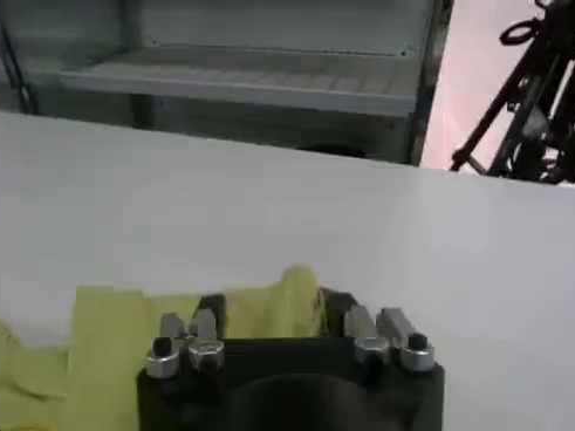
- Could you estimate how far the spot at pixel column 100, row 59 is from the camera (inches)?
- 44.1 in.
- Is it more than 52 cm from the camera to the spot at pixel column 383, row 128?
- Yes.
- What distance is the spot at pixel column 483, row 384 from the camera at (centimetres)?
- 18.8 cm.
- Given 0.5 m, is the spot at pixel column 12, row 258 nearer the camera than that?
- Yes.
